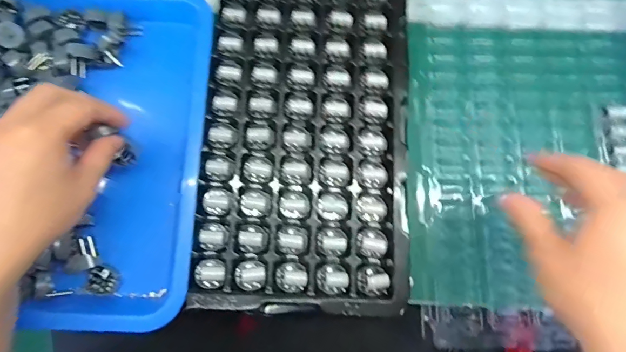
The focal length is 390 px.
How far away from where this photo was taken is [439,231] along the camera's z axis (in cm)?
39.1

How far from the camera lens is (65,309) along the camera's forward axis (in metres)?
0.356

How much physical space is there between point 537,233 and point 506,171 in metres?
0.127

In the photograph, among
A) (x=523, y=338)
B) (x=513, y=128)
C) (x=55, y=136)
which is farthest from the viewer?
(x=513, y=128)

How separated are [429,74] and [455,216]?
0.492 feet

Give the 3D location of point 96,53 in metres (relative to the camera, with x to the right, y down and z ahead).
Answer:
(-0.223, -0.127, 0.389)

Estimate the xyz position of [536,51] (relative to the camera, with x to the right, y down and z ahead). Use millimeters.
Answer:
(242, -136, 421)

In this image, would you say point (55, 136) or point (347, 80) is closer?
point (55, 136)

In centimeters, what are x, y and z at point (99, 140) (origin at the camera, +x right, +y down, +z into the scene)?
(-17.7, -3.0, 31.9)

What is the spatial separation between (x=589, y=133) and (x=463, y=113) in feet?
0.411

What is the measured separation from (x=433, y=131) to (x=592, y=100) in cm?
16.9

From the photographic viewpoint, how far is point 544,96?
414mm

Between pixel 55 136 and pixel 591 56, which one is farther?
pixel 591 56

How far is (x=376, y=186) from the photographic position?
39.0cm

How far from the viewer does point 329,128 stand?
0.394 metres

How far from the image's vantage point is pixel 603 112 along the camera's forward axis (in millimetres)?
407

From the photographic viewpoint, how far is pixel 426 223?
0.391m

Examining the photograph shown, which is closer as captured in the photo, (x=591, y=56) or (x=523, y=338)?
(x=523, y=338)

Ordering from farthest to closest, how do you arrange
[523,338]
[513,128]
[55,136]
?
[513,128] > [523,338] > [55,136]

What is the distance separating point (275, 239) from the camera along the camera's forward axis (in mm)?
369

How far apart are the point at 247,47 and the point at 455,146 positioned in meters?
0.237

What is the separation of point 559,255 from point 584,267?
15 mm

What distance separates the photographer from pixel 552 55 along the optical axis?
0.421 metres
